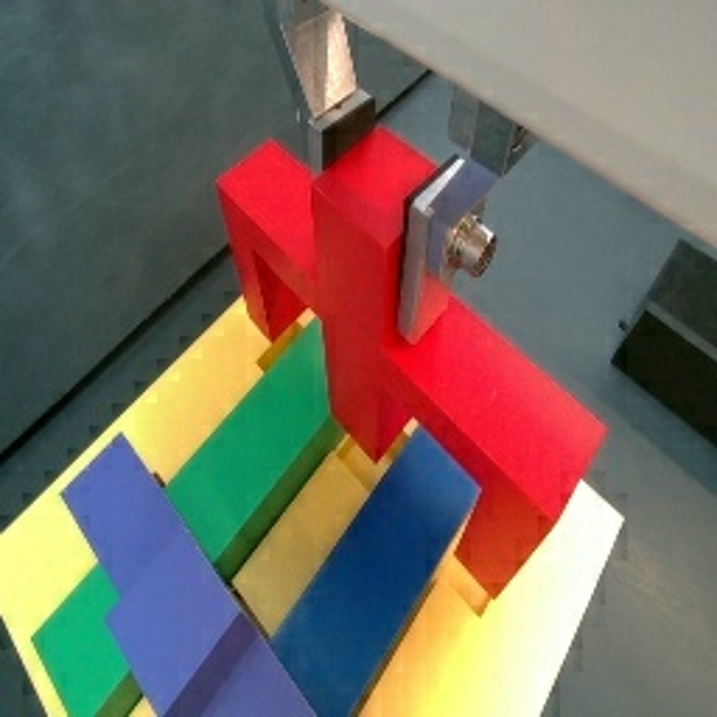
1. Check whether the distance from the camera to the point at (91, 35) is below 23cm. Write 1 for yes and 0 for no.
0
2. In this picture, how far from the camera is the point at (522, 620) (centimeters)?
About 20.2cm from the camera.
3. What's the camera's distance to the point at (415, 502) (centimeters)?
The point at (415, 502) sits about 19.9cm away.
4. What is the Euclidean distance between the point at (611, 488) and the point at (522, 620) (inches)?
4.9in or so.
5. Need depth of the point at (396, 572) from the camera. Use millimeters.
I'd say 187mm.
